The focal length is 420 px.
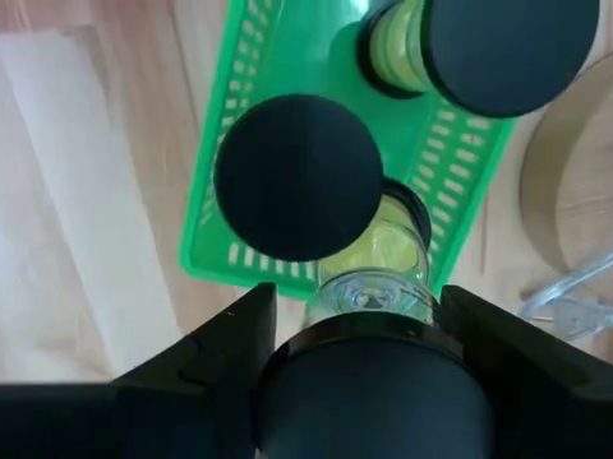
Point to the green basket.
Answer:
[211,191]

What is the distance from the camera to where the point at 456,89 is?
4.38 inches

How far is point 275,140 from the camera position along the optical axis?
4.31 inches

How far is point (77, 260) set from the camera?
8.80 inches

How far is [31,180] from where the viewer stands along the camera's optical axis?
8.18 inches

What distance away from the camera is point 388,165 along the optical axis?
0.214 m

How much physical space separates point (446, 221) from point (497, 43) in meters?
0.087

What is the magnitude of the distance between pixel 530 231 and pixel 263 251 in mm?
179

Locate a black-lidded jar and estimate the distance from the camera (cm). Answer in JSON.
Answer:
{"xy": [350, 381], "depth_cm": 7.2}

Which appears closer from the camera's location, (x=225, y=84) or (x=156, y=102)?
(x=225, y=84)

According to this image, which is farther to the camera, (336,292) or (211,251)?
(211,251)

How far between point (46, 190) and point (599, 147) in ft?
0.883

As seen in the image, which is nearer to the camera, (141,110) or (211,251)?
(211,251)

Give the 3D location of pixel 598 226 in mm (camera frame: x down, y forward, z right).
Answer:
(-2, 203, 148)

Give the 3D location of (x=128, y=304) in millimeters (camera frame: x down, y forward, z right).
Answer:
(42, 234, -99)

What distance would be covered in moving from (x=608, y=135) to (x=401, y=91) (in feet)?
0.325

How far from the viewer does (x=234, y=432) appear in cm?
7.1

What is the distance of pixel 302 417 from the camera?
7.4 centimetres

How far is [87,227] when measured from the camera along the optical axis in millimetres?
218
